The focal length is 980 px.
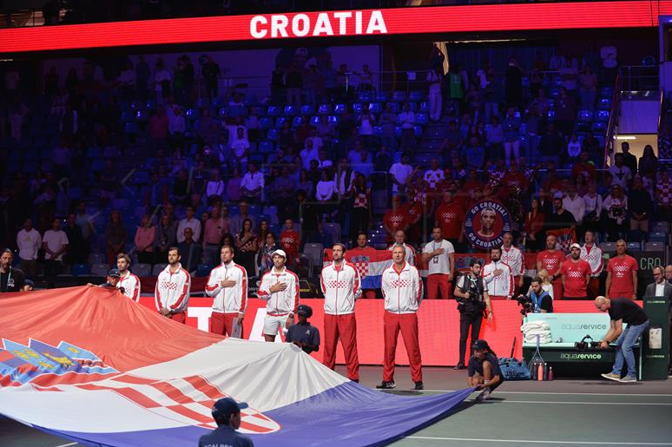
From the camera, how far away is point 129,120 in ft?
98.4

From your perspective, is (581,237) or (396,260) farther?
(581,237)

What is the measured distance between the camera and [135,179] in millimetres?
26349

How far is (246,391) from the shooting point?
1123 centimetres

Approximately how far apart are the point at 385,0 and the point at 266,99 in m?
4.81

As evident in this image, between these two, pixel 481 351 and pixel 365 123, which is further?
pixel 365 123

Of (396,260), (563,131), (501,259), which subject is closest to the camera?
(396,260)

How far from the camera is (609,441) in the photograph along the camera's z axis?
10.5 metres

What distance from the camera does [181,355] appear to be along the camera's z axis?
12.1 metres

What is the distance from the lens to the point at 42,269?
2313 centimetres

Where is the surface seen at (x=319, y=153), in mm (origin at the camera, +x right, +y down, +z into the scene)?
(-413, -1808, 25123)

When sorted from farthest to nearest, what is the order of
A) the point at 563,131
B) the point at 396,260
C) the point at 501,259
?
the point at 563,131 > the point at 501,259 > the point at 396,260

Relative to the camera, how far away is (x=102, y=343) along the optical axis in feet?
39.6

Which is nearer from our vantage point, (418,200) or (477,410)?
(477,410)

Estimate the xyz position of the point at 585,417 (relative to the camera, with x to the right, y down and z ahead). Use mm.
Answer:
(3124, 2423, 12242)

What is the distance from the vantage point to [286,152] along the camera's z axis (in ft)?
85.2

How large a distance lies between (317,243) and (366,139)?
5.30m

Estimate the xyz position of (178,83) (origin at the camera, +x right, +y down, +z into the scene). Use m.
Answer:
(-4.90, -4.34, 30.36)

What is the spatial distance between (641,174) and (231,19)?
14.1m

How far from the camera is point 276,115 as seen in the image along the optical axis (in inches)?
1110

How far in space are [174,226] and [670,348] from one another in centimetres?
1130

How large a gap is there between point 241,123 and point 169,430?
18976 mm

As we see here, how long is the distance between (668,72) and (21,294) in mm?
20930
